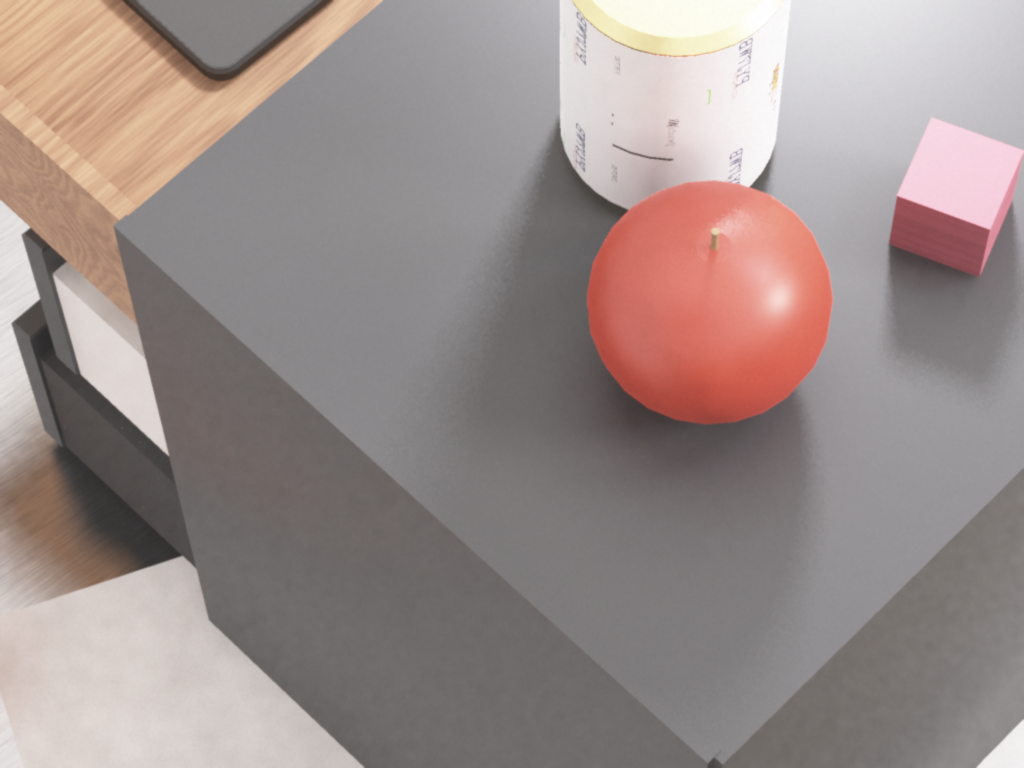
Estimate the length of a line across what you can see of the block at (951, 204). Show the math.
Actual span ≈ 4.5 cm
Opposite edges: (932, 258), (977, 134)
Apparent span = √((977 - 932)² + (258 - 134)²) = 132 px
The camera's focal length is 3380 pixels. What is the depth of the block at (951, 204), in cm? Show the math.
Distance from the camera = focal length × actual span / apparent span = 3380 × 4.5 / 132 = 115.2 cm
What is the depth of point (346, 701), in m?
1.367
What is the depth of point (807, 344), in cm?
106.9
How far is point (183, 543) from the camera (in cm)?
144.5
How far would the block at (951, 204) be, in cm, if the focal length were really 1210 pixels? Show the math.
Distance from the camera = focal length × actual span / apparent span = 1210 × 4.5 / 132 = 41.2 cm
